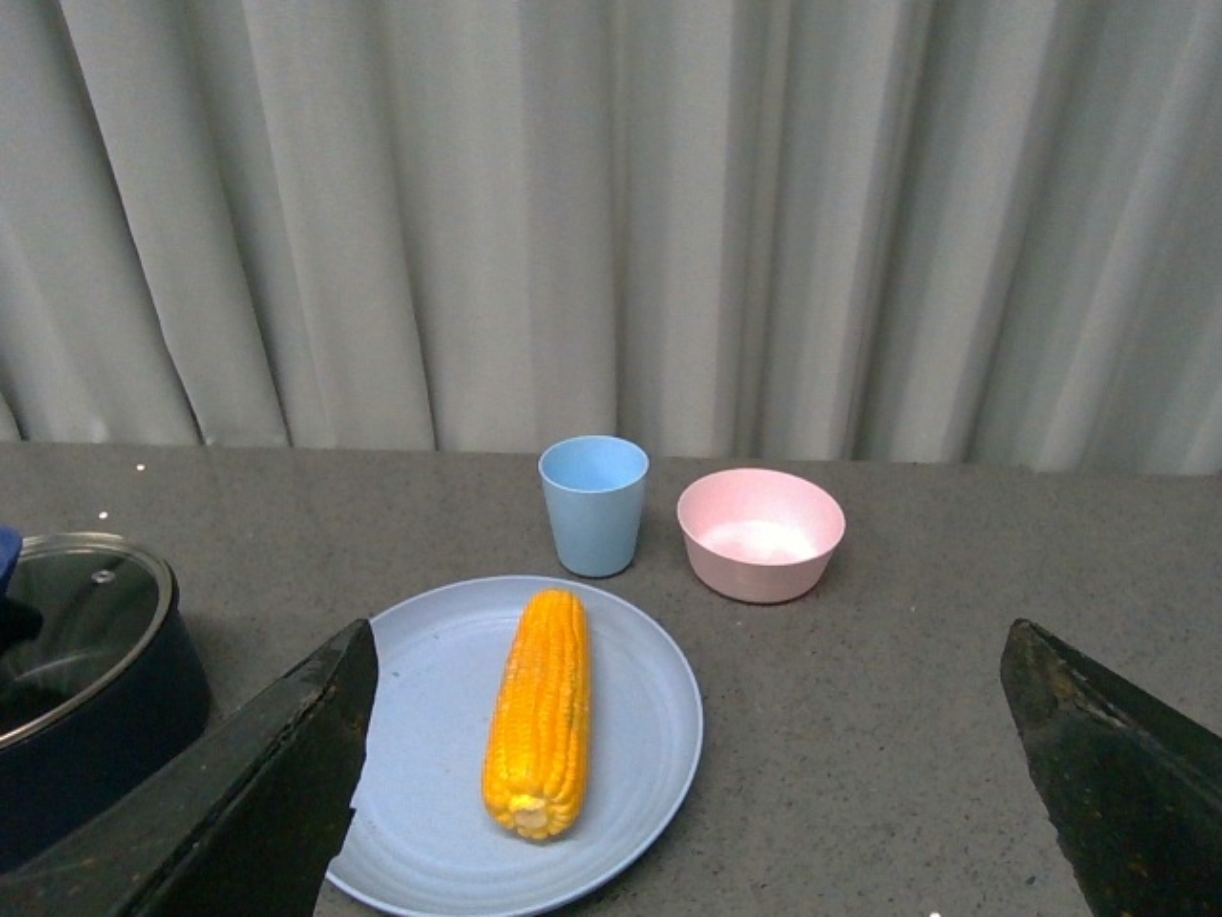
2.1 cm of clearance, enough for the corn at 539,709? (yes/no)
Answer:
No
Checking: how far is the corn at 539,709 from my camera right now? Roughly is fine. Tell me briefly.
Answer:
Estimated at 39 cm.
